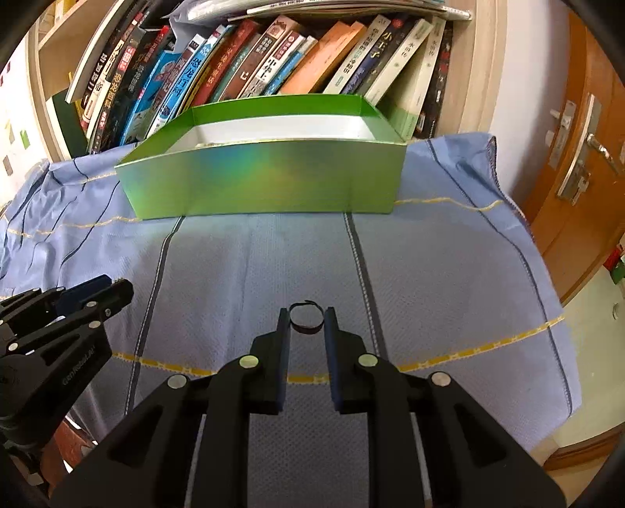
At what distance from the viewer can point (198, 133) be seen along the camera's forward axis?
33.5cm

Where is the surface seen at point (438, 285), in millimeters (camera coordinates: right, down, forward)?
(99, 23, 163)

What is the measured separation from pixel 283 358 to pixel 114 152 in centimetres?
47.4

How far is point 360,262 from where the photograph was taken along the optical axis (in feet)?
0.599

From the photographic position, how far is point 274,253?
0.624ft

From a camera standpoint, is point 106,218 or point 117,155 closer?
point 106,218

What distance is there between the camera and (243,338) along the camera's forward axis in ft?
0.470

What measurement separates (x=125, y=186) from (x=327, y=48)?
12.53 inches

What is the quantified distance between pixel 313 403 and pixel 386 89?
386mm

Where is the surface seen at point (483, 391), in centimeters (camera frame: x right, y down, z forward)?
(11.1, 8.7, 10.4)

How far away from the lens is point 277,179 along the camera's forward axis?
0.193 meters

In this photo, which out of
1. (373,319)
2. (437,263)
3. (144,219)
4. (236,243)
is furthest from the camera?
(144,219)

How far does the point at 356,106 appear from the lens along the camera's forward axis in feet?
1.017

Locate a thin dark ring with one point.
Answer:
[307, 319]

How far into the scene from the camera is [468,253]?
0.598 ft

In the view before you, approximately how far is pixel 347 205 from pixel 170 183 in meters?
0.166

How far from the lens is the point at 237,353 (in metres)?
0.136

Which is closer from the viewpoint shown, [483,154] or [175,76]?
[483,154]
